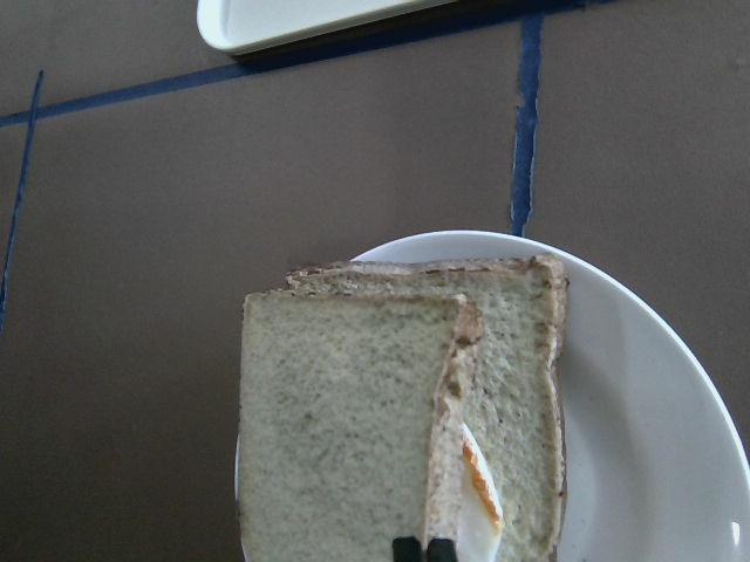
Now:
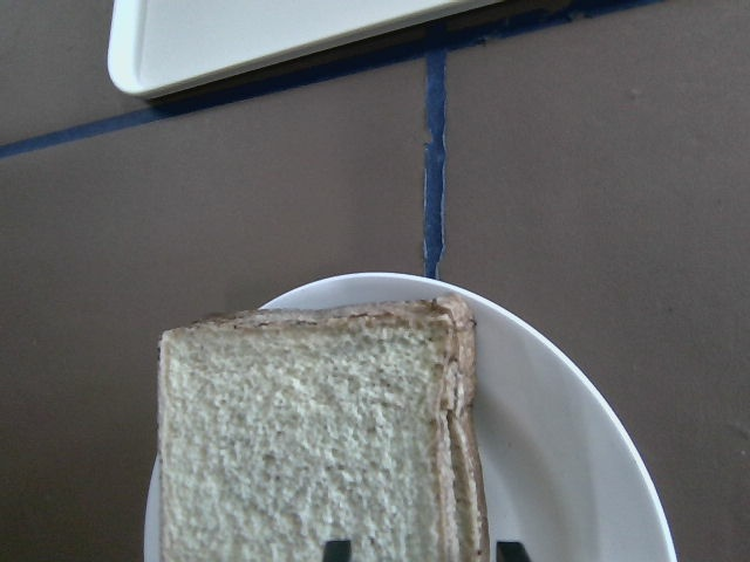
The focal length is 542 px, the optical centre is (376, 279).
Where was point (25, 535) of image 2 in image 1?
[112, 461]
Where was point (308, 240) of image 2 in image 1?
[393, 198]
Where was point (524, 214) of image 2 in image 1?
[615, 181]
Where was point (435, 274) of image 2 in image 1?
[522, 235]
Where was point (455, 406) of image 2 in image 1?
[547, 359]
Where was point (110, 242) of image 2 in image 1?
[196, 193]
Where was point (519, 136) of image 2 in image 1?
[615, 102]
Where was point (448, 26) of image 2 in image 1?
out of view
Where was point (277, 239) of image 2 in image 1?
[361, 196]
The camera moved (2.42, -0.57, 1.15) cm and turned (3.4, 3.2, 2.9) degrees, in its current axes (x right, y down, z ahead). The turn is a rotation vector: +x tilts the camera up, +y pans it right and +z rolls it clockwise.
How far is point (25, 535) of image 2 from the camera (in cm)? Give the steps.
Same point in image 1: (112, 461)
Lens distortion: small
With the camera's turn undone = (112, 461) rotated by (-3.4, -3.2, -2.9) degrees = (78, 518)
Disparity in x = 78 - 25 = 53 px
Pixels from centre = 78 - 376 = -298 px
Depth = (focal length * move right - pixels from centre * move ahead) / disparity = (542 * 2.42 - (-298) * 1.15) / 53 = (1311.64 - (-342.7)) / 53 = 1654.34 / 53 = 31.2 cm
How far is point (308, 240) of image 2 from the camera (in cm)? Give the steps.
Same point in image 1: (393, 198)
Lens distortion: small
With the camera's turn undone = (393, 198) rotated by (-3.4, -3.2, -2.9) degrees = (359, 231)
Disparity in x = 359 - 308 = 51 px
Pixels from centre = 359 - 376 = -17 px
Depth = (focal length * move right - pixels from centre * move ahead) / disparity = (542 * 2.42 - (-17) * 1.15) / 51 = (1311.64 - (-19.55)) / 51 = 1331.19 / 51 = 26.1 cm
